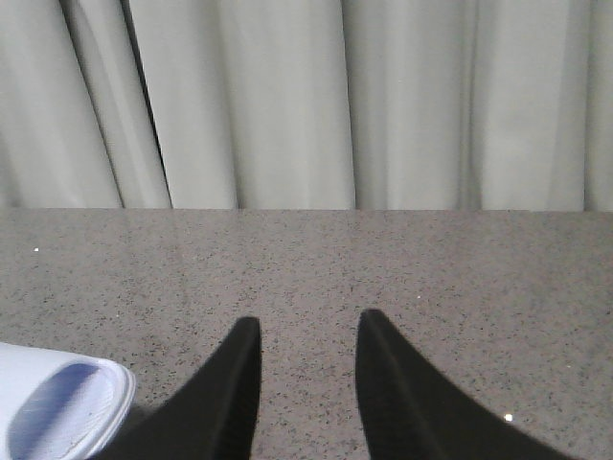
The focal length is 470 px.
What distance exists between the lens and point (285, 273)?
0.51m

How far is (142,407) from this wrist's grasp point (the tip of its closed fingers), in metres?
0.29

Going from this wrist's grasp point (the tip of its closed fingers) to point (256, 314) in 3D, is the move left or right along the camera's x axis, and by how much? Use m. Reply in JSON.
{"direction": "left", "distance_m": 0.052}

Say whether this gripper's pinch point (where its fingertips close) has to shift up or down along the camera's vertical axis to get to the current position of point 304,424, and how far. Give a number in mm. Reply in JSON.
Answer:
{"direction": "down", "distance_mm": 111}

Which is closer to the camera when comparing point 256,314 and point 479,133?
point 256,314

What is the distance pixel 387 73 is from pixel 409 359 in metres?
0.52

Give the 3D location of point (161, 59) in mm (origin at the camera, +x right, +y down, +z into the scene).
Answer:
(-180, -193, 570)

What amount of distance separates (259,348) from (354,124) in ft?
1.73

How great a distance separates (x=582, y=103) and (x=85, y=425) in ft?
1.88

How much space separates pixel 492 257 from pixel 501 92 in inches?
7.73

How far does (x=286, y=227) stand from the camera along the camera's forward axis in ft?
1.98

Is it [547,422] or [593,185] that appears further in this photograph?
[593,185]

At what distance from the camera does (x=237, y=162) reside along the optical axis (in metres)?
0.64

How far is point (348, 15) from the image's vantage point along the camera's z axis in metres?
0.54

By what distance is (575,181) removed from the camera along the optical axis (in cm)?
58.1

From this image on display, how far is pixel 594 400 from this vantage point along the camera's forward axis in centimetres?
33.4

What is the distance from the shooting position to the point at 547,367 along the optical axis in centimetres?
36.4

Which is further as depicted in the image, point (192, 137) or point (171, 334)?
point (192, 137)

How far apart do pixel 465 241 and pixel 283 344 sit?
0.26 m

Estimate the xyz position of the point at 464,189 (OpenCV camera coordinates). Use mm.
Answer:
(202, -40, 617)

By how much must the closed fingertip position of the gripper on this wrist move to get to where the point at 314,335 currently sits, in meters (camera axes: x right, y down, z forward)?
(0.003, 0.070, 0.295)

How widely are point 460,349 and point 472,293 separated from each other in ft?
0.27

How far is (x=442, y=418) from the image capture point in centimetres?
6.9

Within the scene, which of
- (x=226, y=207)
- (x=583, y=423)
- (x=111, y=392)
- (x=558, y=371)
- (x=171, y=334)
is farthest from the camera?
(x=226, y=207)

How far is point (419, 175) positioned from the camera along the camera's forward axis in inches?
23.67

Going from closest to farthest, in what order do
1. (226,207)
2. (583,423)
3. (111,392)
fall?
(111,392) < (583,423) < (226,207)

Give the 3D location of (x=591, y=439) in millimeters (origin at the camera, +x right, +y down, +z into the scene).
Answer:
(183, 142, 306)
